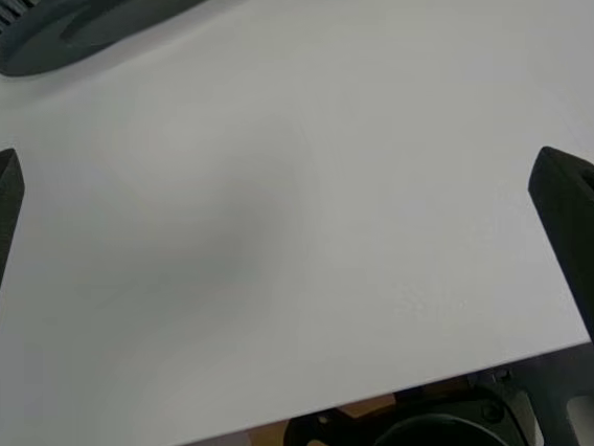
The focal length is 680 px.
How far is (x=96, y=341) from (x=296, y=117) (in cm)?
12.9

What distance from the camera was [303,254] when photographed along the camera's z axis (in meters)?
0.275

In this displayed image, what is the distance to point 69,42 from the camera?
10.36 inches

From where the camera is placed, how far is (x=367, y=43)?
271mm

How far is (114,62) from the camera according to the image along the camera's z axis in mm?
287

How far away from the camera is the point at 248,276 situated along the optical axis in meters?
0.279

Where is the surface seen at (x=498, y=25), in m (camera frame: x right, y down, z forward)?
(0.076, -0.076, 0.264)

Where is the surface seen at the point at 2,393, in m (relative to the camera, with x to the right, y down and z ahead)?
(-0.133, 0.077, 0.296)

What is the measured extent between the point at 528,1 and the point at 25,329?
250mm

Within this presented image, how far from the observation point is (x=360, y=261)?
27.2cm

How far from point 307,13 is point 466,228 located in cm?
10.7

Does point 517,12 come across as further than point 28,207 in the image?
No

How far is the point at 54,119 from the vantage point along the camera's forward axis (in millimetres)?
291

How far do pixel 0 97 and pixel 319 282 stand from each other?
16.7 cm

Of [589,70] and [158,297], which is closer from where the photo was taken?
[589,70]

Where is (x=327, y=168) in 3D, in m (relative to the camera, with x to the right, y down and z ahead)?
(0.012, -0.022, 0.274)

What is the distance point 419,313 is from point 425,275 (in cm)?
1.5

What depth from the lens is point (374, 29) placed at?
271 millimetres

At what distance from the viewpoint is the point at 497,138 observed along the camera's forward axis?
0.867ft

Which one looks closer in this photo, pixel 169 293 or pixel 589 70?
pixel 589 70

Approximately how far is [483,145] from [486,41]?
4.0 centimetres
